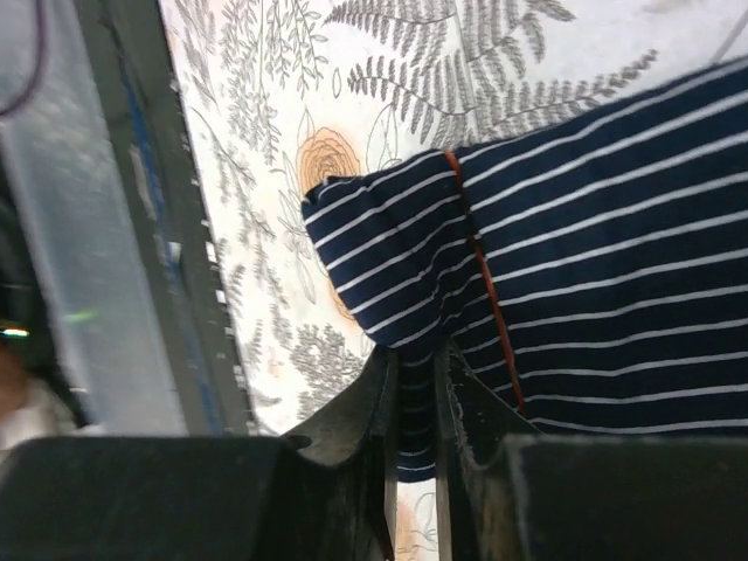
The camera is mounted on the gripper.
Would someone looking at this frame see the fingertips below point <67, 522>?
no

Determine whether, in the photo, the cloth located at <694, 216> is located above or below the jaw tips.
above

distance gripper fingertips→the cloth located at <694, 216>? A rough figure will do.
roughly 0.08 metres

